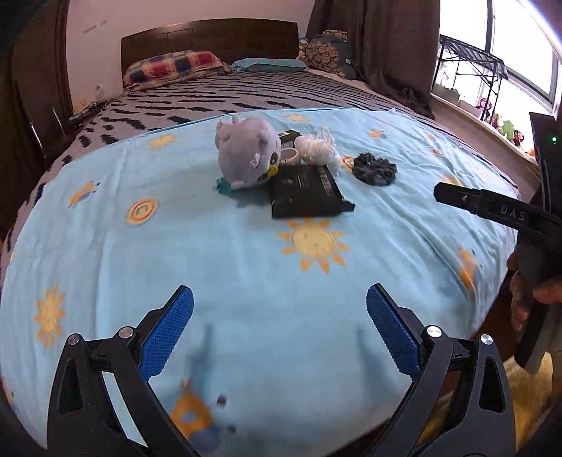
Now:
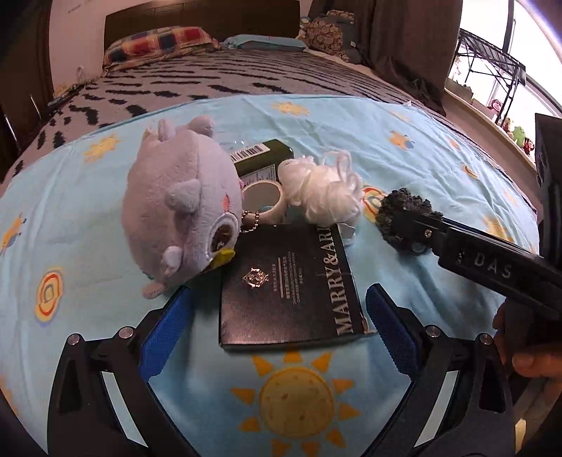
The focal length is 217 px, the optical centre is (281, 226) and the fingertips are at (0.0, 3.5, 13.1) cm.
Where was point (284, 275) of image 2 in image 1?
[301, 181]
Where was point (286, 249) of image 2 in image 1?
[301, 172]
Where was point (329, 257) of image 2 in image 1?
[322, 175]
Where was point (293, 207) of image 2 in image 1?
[302, 158]
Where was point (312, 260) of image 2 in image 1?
[314, 177]
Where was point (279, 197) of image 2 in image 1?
[296, 153]
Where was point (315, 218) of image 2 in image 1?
[314, 159]
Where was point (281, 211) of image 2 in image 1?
[297, 159]
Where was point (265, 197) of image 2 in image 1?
[288, 154]
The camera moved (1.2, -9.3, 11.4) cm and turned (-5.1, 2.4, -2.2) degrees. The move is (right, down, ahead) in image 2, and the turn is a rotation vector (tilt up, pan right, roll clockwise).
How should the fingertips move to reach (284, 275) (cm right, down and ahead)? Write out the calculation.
Same point in image 1: (301, 181)
Lens distortion: small
Corrected for the turn = (301, 181) rotated by (5.1, -2.4, 2.2) degrees = (294, 161)
Shift in y = 161 - 275 = -114 px
Pixels from centre = 161 - 226 = -65 px
Depth = (focal length * move down - pixels from centre * move ahead) / shift = (217 * (-9.3) - (-65) * 11.4) / (-114) = (-2018.1 - (-741)) / (-114) = -1277.1 / (-114) = 11.2 cm
Right of the camera = (x - centre x) * depth / focal length = (284 - 281) * 11.2 / 217 = 0.2 cm
Down from the camera = (y - centre y) * depth / focal length = (275 - 226) * 11.2 / 217 = 2.5 cm
From the fingertips = (right, down, depth) - fingertips = (0.2, 2.5, 11.2) - (0.0, 3.5, 13.1) = (0.2, -1.0, -1.9) cm
Between the fingers? maybe
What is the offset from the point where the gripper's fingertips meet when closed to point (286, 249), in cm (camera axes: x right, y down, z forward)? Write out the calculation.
Same point in image 1: (301, 172)
Lens distortion: small
Corrected for the turn = (301, 172) rotated by (5.1, -2.4, 2.2) degrees = (295, 152)
Shift in y = 152 - 249 = -97 px
Pixels from centre = 152 - 226 = -74 px
Depth = (focal length * move down - pixels from centre * move ahead) / shift = (217 * (-9.3) - (-74) * 11.4) / (-97) = (-2018.1 - (-843.6)) / (-97) = -1174.5 / (-97) = 12.1 cm
Right of the camera = (x - centre x) * depth / focal length = (286 - 281) * 12.1 / 217 = 0.3 cm
Down from the camera = (y - centre y) * depth / focal length = (249 - 226) * 12.1 / 217 = 1.3 cm
From the fingertips = (right, down, depth) - fingertips = (0.3, 1.3, 12.1) - (0.0, 3.5, 13.1) = (0.3, -2.2, -1.0) cm
Between the fingers? no
